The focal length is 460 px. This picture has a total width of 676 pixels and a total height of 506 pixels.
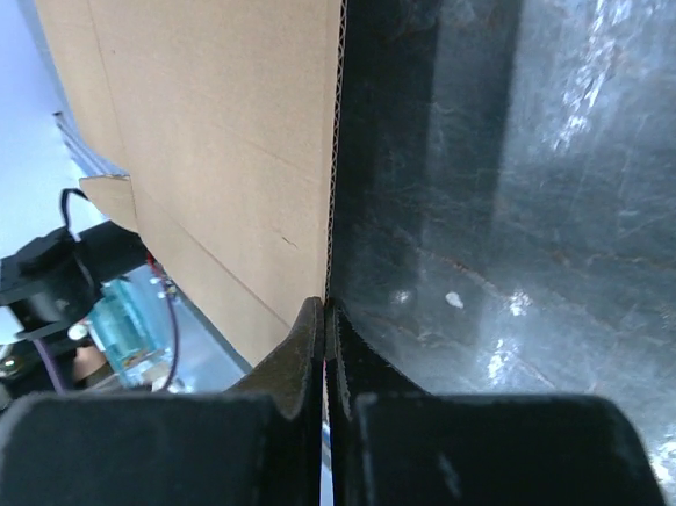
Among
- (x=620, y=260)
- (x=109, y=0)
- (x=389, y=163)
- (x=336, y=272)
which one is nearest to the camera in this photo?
(x=620, y=260)

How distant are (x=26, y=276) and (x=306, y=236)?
36.2 cm

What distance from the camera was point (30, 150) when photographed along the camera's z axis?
67.9cm

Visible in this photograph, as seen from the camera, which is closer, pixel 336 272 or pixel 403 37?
pixel 403 37

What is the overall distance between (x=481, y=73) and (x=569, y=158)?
1.24 inches

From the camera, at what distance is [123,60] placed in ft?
0.95

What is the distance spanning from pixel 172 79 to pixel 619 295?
0.753 feet

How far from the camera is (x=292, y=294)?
221mm

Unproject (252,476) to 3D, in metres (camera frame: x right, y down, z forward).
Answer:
(-0.006, 0.015, 0.031)

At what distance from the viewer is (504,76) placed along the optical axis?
4.51 inches

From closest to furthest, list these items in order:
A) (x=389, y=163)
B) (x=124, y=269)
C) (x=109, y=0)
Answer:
(x=389, y=163) → (x=109, y=0) → (x=124, y=269)

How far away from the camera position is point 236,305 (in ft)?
0.95

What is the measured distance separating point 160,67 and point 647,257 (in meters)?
0.24

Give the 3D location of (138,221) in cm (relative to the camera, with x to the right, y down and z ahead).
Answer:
(-18.2, -2.9, 40.9)

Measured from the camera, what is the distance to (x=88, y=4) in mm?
296

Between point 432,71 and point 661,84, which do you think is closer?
point 661,84

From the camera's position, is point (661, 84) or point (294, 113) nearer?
point (661, 84)

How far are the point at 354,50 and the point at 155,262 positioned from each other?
1.405 feet

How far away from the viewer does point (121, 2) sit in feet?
0.84

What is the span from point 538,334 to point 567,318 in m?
0.01

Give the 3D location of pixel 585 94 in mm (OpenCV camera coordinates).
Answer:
(56, -36, 102)

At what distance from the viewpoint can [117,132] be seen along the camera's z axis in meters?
0.36

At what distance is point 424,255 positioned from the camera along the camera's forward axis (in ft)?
0.56
